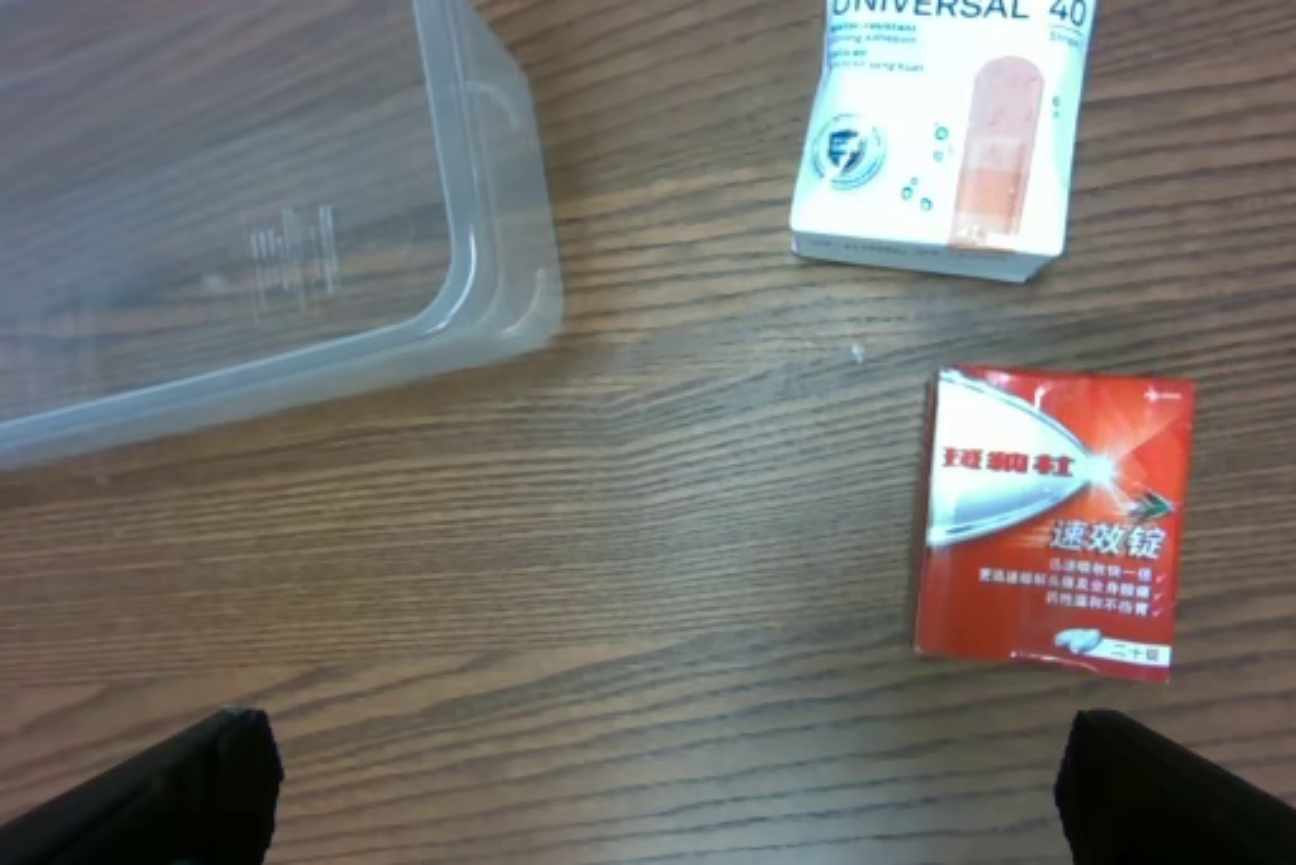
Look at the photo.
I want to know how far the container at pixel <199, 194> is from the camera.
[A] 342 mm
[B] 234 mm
A
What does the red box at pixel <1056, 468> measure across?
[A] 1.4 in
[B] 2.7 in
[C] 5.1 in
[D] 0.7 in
B
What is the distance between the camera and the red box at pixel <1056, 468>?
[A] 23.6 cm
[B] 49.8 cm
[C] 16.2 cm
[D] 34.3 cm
A
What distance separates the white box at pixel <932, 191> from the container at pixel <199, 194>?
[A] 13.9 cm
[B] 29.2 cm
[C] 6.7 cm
B
